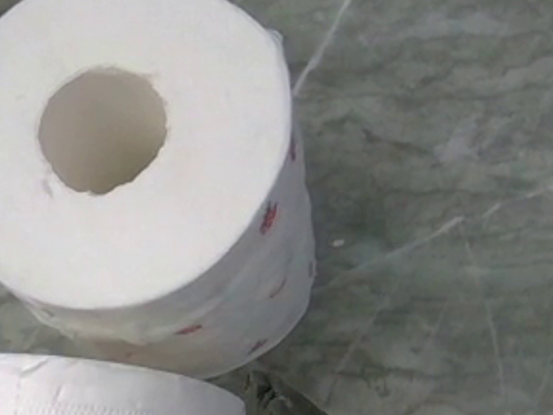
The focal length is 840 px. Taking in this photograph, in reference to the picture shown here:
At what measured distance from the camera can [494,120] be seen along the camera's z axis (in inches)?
13.99

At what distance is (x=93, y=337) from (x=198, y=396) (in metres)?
0.038

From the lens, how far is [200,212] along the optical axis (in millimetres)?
228

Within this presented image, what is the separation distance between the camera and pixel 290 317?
1.046ft

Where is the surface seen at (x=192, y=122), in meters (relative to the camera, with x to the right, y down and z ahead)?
(-0.024, -0.024, 0.238)

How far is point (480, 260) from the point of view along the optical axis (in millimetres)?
334

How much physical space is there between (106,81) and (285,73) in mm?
53

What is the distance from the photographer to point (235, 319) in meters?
0.269

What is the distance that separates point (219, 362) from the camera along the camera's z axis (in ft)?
0.999

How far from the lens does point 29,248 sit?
0.228 meters

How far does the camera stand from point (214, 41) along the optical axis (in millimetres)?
247

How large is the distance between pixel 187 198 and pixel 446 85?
16.8cm

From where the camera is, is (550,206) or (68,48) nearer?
(68,48)

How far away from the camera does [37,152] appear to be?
9.41 inches

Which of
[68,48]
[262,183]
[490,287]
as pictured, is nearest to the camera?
[262,183]

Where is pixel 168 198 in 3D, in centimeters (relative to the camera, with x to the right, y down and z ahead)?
(-3.0, -0.2, 23.0)

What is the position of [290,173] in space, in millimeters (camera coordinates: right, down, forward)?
(3, -9, 245)

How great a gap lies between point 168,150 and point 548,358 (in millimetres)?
167

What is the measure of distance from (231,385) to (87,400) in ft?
0.360

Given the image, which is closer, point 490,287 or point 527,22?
point 490,287

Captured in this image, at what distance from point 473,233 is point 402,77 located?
73 millimetres

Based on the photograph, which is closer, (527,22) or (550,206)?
(550,206)

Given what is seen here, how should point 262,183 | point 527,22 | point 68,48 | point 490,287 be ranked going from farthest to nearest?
point 527,22 → point 490,287 → point 68,48 → point 262,183
